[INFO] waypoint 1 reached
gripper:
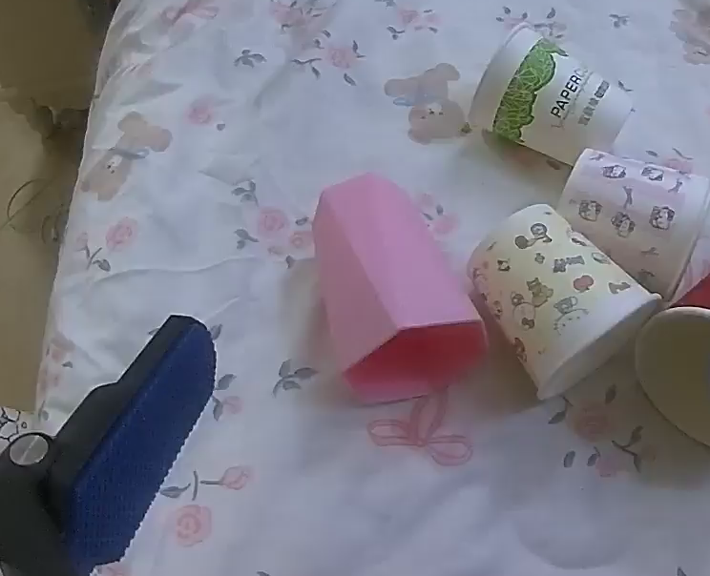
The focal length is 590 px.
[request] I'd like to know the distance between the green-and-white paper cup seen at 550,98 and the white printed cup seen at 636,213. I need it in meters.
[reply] 0.085 m
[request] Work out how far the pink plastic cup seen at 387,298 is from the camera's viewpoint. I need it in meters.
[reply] 0.234 m
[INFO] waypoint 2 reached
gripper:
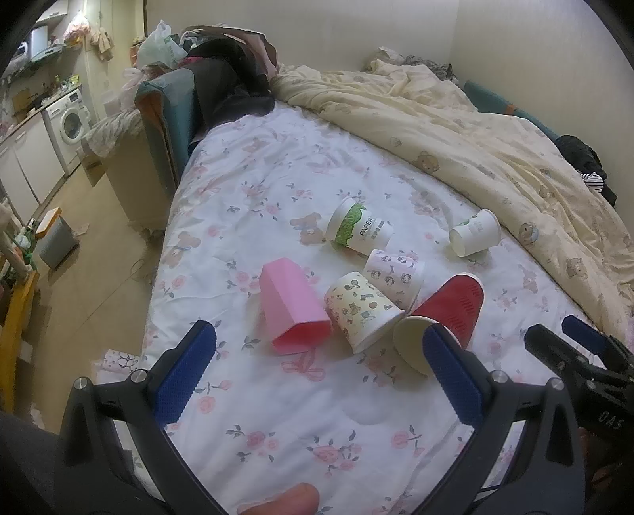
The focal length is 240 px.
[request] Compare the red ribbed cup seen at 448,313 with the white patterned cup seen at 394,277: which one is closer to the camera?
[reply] the red ribbed cup
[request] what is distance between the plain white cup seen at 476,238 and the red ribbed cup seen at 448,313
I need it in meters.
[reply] 0.197 m
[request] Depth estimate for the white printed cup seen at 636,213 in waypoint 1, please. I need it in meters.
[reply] 0.255 m
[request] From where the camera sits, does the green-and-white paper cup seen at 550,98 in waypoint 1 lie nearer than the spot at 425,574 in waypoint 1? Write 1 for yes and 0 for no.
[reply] 0
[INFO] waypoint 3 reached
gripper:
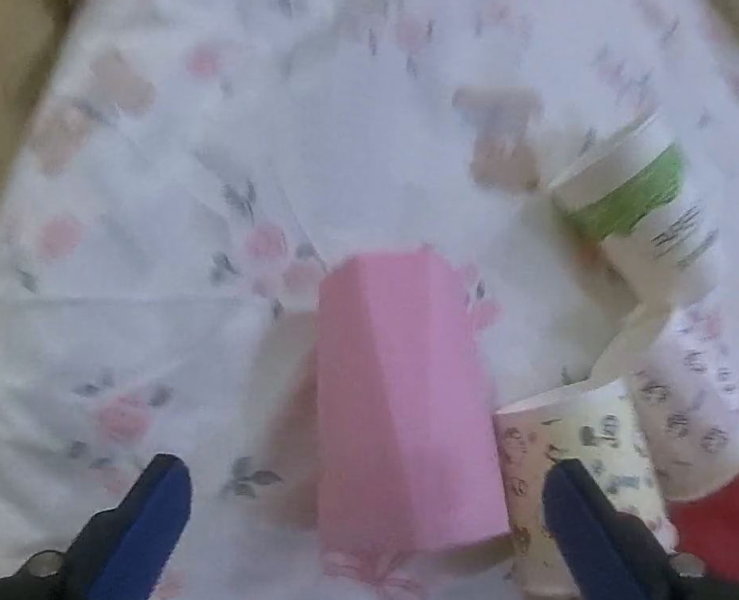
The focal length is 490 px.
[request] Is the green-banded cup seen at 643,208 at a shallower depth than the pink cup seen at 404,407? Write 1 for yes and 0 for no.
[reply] 0
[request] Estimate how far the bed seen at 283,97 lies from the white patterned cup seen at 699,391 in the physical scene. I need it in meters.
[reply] 0.218 m
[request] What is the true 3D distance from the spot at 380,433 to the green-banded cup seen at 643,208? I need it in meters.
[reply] 0.145 m
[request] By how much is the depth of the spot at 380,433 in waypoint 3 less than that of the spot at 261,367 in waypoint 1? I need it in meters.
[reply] 0.142 m
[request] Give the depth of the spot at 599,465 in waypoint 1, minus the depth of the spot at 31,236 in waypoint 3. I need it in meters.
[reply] 0.095 m
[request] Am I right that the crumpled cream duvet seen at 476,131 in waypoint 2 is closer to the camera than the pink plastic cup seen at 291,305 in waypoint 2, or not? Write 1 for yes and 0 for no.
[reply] 0
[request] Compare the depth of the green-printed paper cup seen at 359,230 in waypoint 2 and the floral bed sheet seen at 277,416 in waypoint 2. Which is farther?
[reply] the green-printed paper cup
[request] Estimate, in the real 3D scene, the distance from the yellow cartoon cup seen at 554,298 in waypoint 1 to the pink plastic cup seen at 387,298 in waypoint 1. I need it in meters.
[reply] 0.069 m
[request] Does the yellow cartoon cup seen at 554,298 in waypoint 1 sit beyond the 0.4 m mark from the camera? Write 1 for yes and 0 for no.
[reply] 0
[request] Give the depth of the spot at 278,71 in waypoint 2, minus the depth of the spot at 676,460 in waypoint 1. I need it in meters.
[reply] 0.691 m
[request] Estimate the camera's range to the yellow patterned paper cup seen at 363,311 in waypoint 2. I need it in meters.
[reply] 0.233 m
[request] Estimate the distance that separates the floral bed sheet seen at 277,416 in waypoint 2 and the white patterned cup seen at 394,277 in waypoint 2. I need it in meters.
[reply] 0.198 m
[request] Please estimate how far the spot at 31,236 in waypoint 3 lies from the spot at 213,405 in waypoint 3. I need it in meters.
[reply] 0.100 m
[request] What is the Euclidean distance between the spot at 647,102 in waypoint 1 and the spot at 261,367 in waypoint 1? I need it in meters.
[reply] 0.310 m
